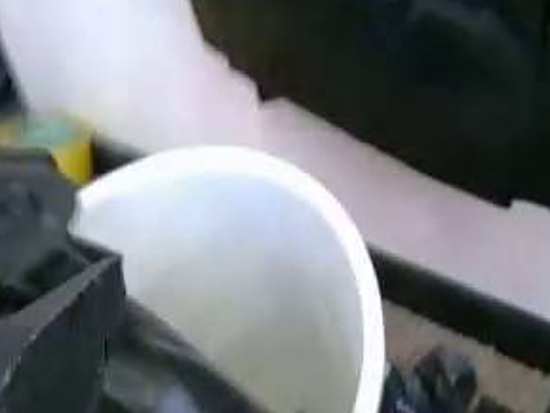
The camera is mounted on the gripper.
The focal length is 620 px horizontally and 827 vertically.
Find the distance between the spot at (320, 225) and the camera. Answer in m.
~0.403m
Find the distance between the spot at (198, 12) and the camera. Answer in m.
~0.547m
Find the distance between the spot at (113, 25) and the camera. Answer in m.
~0.723m
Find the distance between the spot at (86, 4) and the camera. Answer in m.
~0.731m
